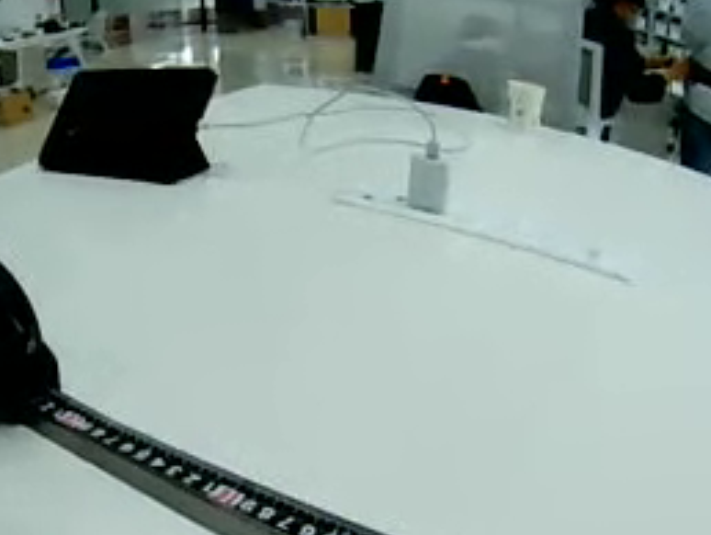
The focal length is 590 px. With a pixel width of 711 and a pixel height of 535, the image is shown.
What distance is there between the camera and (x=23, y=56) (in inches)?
151.38

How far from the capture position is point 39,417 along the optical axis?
26.4 centimetres

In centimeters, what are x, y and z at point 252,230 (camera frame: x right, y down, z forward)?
(-8.9, -3.3, 50.5)

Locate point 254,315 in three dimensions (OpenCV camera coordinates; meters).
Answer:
(-0.066, 0.032, 0.382)

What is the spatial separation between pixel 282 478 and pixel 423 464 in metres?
0.070

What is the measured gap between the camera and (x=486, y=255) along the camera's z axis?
1.640ft

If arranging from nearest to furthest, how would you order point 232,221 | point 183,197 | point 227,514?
point 227,514 → point 232,221 → point 183,197

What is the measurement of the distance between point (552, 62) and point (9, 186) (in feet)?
3.383

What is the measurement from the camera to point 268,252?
0.468 m

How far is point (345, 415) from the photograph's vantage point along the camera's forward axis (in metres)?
0.303

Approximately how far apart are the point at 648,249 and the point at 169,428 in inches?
20.04

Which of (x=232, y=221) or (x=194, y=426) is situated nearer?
(x=194, y=426)

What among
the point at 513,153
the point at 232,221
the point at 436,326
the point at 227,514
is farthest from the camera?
the point at 513,153

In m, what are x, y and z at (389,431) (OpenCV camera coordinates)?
(0.020, 0.084, 0.296)

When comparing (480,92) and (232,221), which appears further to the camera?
(480,92)

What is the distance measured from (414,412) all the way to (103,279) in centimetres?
25.4

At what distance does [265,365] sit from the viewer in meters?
0.335

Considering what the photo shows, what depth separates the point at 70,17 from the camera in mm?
4477

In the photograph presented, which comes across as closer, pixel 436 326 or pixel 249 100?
pixel 436 326

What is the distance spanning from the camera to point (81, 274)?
416 millimetres

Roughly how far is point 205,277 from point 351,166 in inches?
12.21

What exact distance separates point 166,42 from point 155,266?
15.507ft

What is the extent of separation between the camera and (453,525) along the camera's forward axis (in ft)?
0.802
